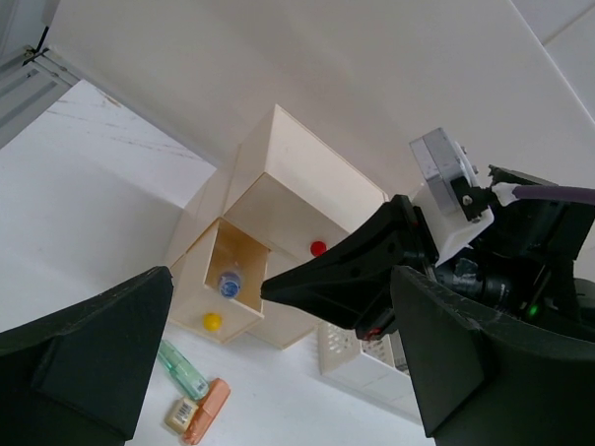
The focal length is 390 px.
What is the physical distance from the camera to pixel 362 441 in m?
0.599

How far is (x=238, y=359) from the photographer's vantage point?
53.1cm

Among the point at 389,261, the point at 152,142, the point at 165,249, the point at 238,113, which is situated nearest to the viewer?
the point at 389,261

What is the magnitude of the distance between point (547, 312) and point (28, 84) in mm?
727

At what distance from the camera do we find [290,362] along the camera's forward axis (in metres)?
0.594

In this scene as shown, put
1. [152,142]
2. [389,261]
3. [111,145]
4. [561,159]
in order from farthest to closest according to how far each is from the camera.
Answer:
1. [561,159]
2. [152,142]
3. [111,145]
4. [389,261]

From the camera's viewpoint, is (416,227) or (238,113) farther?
(238,113)

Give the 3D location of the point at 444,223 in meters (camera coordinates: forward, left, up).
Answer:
(0.245, -0.093, 0.000)

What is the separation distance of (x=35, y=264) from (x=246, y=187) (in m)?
0.250

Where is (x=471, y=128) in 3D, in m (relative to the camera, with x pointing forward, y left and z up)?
(0.738, -0.331, 0.180)

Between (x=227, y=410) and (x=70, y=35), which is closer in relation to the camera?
(x=227, y=410)

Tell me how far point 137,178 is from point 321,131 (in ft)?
1.142

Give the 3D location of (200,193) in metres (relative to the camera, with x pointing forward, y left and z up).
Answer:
(0.573, 0.145, 0.044)

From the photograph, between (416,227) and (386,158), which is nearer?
(416,227)

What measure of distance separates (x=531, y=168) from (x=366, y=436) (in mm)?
613

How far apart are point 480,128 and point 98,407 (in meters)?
0.792

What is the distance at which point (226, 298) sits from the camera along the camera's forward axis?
366mm

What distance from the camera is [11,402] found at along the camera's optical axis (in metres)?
0.064

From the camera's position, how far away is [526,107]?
0.711m

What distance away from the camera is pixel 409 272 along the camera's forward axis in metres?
0.130

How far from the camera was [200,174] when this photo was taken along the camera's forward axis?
0.721 metres

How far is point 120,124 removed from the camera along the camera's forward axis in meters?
0.651

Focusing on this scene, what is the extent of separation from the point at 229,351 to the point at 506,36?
660 millimetres
